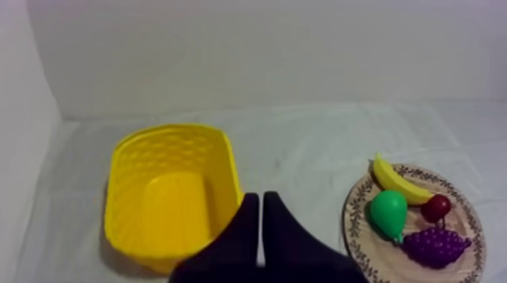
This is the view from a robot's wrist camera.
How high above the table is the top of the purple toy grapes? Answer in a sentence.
Measured up from the table, the highest point of the purple toy grapes is at 5.4cm.
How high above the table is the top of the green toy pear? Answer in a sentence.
The top of the green toy pear is 5.6cm above the table.
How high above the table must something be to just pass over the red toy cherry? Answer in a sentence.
Measured up from the table, the highest point of the red toy cherry is at 4.7cm.
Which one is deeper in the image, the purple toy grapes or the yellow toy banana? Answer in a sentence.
Out of the yellow toy banana and the purple toy grapes, the one further from the camera is the yellow toy banana.
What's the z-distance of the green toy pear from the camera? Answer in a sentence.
Relative to the camera, the green toy pear sits at a depth of 45.7cm.
